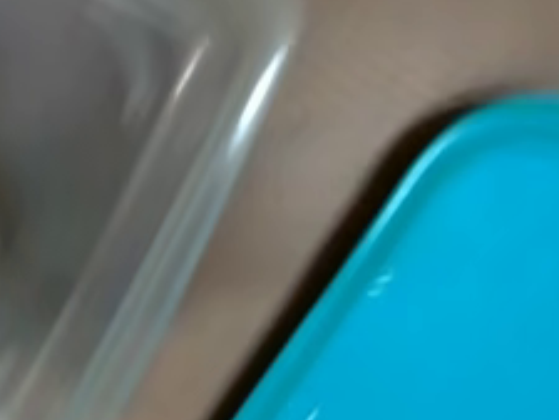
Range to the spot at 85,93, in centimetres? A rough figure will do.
25 centimetres.
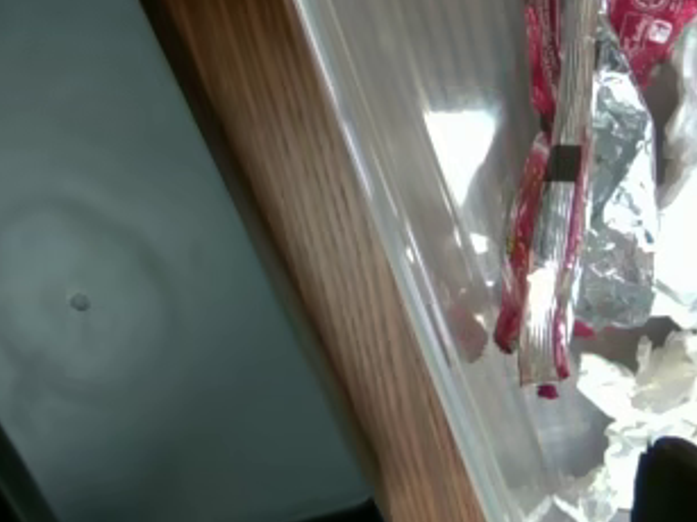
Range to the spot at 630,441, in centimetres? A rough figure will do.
27 centimetres.
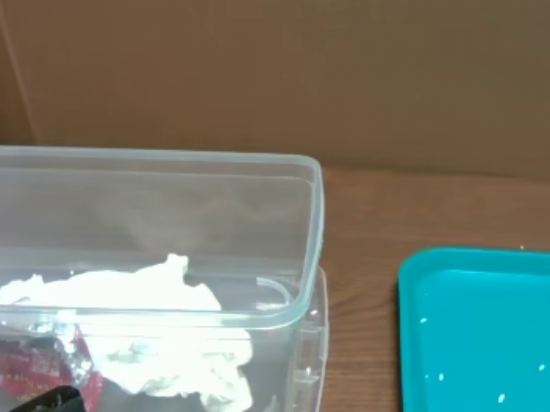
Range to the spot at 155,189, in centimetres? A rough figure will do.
39 centimetres.
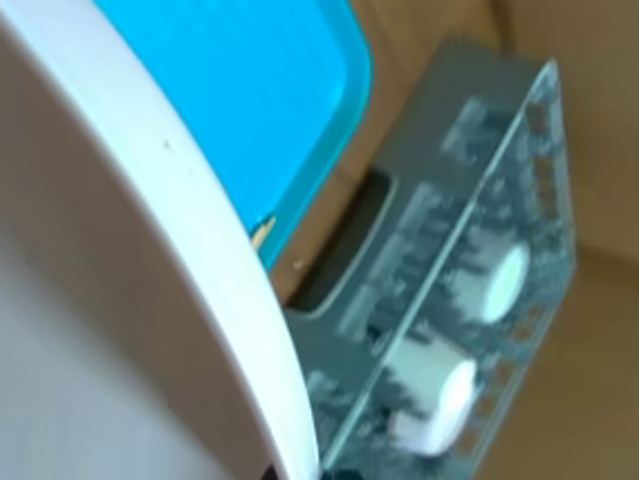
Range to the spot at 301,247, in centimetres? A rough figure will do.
62 centimetres.
